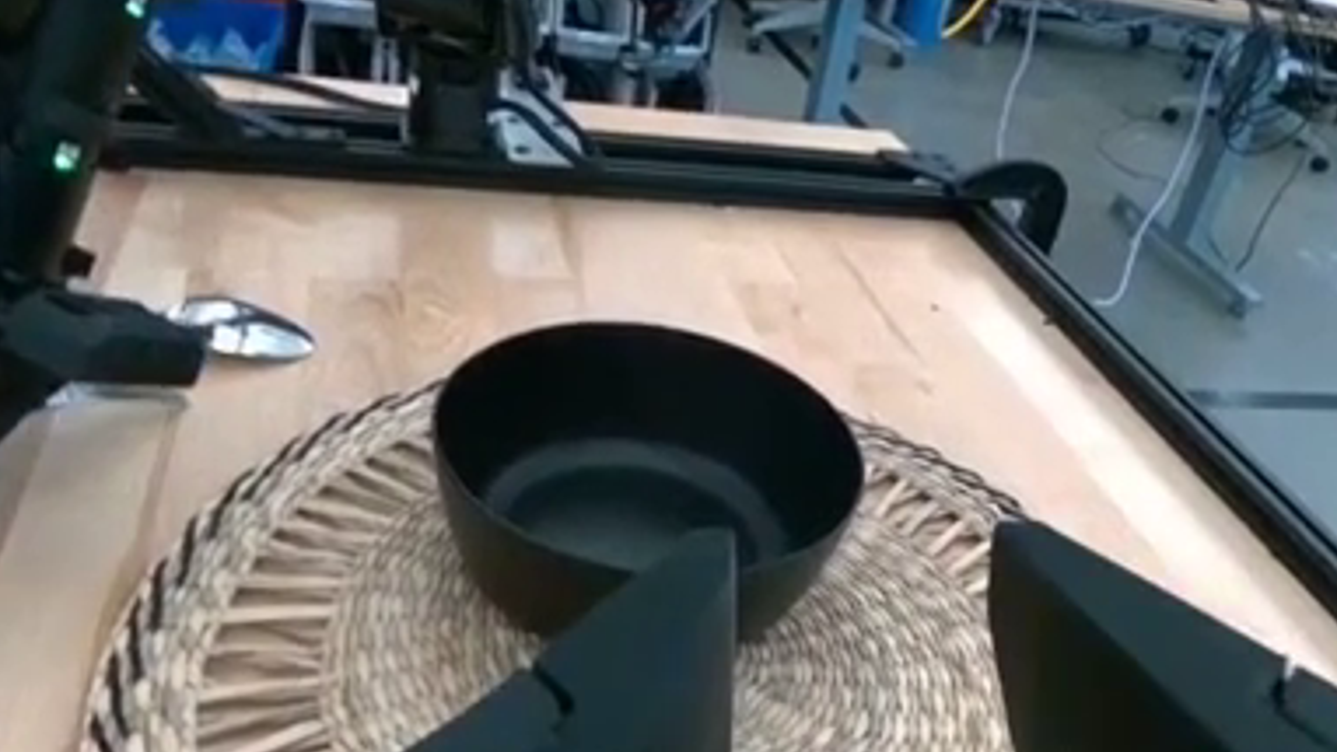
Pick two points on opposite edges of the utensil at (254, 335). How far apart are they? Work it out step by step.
Physical span: about 7.1 cm
Edge pixels: (174, 309), (310, 354)
Span in the image = sqrt((310 - 174)^2 + (354 - 309)^2) = 143 px
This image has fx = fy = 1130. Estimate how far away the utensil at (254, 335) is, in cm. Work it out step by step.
Distance = focal length * physical span / span in the image = 1130 * 7.1 / 143 = 56.1 cm
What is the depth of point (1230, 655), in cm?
7.5
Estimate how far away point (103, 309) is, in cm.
38.4
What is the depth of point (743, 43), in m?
3.903
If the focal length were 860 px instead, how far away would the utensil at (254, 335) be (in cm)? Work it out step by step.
Distance = focal length * physical span / span in the image = 860 * 7.1 / 143 = 42.7 cm
